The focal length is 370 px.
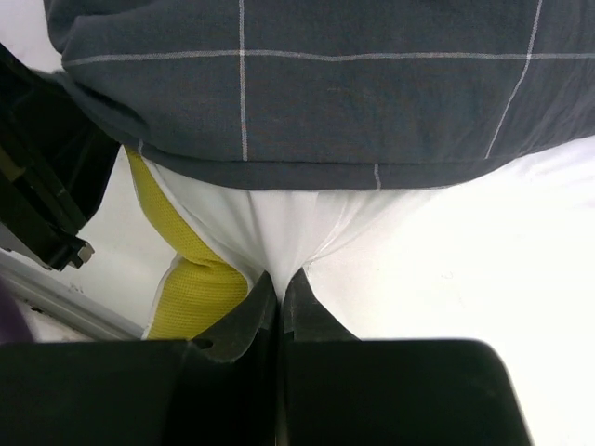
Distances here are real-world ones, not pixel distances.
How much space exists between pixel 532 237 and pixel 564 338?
9.4 centimetres

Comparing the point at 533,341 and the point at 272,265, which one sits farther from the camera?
the point at 533,341

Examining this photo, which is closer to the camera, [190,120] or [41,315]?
[190,120]

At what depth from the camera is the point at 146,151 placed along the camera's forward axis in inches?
6.33

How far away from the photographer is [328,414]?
0.029 meters

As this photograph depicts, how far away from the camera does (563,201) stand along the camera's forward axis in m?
0.297

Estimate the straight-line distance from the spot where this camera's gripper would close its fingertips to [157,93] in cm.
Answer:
9.2

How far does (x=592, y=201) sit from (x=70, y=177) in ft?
1.215

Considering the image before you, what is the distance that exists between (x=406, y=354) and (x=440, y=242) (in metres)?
0.296

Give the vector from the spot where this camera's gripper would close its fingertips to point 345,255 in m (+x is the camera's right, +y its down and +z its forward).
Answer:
(0.045, 0.004, 0.156)

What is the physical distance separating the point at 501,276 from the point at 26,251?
32.7 cm

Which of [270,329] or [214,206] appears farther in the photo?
[214,206]

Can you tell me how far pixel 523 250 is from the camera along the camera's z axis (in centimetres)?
30.5

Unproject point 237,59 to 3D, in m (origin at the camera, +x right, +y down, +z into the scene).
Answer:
(-0.027, -0.073, 0.159)

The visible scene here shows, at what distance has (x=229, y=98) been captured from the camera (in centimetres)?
16.0

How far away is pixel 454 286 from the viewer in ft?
1.013

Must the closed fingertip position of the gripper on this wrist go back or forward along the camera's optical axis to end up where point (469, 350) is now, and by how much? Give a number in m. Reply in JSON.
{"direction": "back", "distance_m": 0.117}

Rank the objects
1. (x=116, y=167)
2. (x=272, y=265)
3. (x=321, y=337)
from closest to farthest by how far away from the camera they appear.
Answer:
(x=321, y=337)
(x=272, y=265)
(x=116, y=167)

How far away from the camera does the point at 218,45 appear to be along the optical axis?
0.510 ft

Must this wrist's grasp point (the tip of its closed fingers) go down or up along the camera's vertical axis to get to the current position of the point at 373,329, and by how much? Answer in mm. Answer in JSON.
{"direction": "down", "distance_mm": 68}

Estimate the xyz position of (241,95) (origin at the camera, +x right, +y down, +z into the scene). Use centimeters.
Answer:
(-2.5, -5.9, 16.1)

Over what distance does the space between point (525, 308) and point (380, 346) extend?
34.0cm

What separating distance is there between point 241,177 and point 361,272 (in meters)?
0.173

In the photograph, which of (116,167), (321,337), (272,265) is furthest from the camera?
(116,167)

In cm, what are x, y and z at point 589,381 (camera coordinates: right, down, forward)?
(25.3, 13.4, 31.1)

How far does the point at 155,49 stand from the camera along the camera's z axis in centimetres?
14.9

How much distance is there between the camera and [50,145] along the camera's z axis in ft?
0.485
